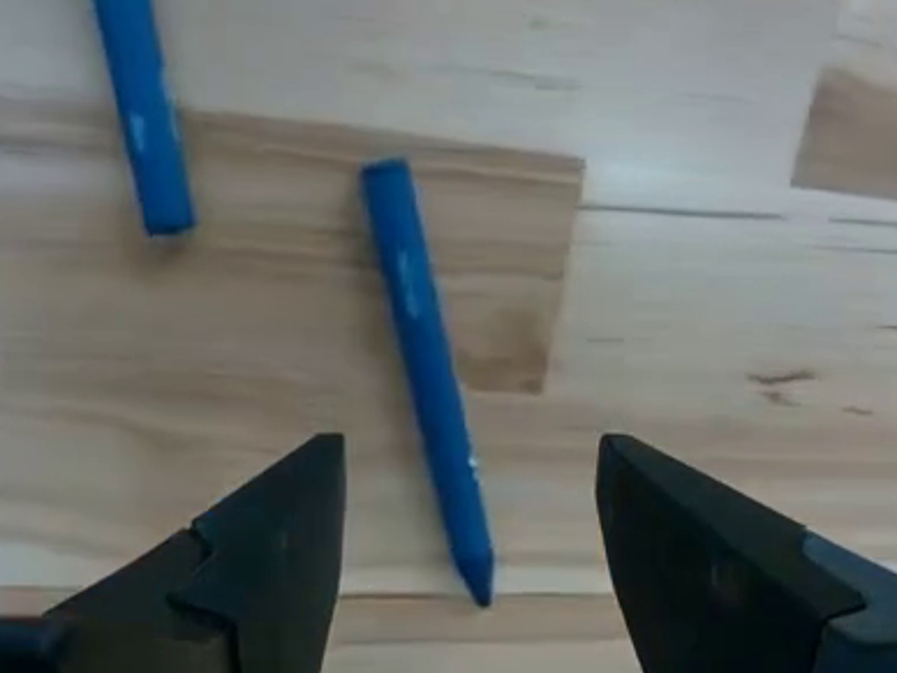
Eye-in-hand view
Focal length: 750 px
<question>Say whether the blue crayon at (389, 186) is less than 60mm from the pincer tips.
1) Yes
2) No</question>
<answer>1) Yes</answer>
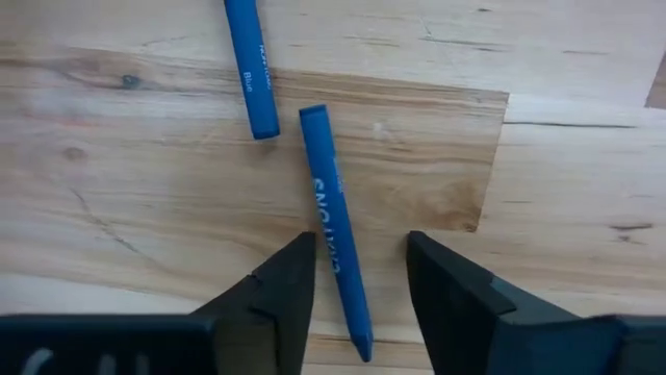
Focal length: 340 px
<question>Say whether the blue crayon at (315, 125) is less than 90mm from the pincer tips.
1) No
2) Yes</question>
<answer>2) Yes</answer>
